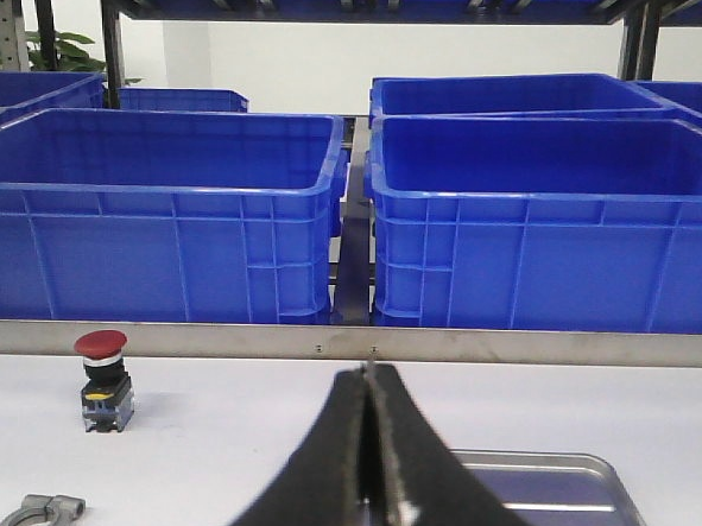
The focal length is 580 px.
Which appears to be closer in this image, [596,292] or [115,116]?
[596,292]

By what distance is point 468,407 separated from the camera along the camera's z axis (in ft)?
1.69

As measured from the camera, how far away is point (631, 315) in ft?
1.89

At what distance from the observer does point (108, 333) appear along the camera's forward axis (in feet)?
1.58

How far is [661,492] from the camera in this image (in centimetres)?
41.6

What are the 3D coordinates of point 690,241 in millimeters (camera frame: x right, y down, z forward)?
(311, -20, 537)

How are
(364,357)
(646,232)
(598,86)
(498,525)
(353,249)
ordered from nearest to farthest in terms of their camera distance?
(498,525), (646,232), (364,357), (353,249), (598,86)

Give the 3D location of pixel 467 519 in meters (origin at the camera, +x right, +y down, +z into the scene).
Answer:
(0.013, 0.029, 0.066)

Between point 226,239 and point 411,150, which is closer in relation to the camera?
point 226,239

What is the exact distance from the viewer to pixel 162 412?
1.662 feet

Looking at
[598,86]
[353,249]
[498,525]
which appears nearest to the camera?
[498,525]

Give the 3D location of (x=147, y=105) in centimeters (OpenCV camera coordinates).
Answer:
(-72.8, -56.7, 210.6)

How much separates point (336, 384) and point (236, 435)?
0.40m

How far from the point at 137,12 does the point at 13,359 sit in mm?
1957

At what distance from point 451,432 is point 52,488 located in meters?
0.30

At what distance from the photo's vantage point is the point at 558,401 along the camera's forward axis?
52.5cm

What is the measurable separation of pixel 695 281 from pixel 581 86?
0.61 meters

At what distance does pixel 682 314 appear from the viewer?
1.879 feet

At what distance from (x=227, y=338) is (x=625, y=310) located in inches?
15.59

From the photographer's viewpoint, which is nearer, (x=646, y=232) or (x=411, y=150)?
(x=646, y=232)

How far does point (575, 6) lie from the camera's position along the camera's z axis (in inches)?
84.49

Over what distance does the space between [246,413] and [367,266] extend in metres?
0.26

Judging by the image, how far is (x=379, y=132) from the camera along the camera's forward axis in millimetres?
733
